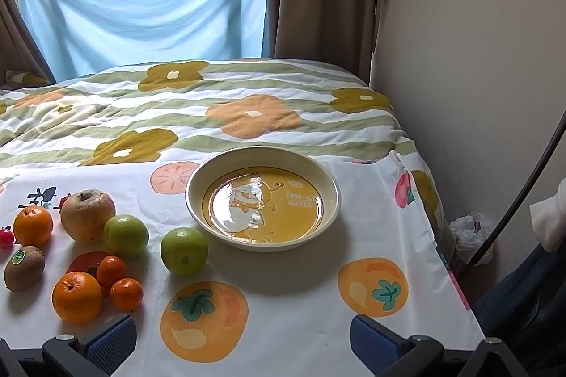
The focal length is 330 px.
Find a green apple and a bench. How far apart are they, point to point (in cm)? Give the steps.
Green apple: at (184, 250), depth ≈ 34.7 cm
Bench: at (280, 321), depth ≈ 33.4 cm
Difference across the image ≈ 12.4 cm
Depth difference = 34.7 - 33.4 = 1.3 cm
Total distance = √(difference across the image² + depth difference²) = √(12.4² + 1.3²) = 12.5 cm
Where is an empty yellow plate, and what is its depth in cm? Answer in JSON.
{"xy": [330, 196], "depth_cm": 42.8}
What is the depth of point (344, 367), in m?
0.298
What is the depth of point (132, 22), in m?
1.354
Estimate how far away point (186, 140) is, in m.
0.862
